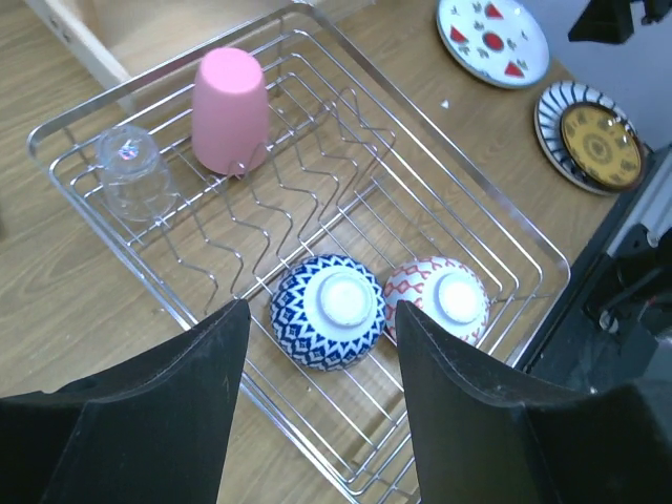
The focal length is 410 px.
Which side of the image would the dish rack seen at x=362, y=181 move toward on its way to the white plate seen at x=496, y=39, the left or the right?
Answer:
right
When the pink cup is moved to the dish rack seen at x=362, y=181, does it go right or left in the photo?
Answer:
right
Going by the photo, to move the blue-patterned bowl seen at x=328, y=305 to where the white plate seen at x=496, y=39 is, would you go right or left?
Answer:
right
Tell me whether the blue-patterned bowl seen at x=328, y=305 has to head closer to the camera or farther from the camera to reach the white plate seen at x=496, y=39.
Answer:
farther
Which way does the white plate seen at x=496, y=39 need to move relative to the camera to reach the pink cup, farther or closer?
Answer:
closer
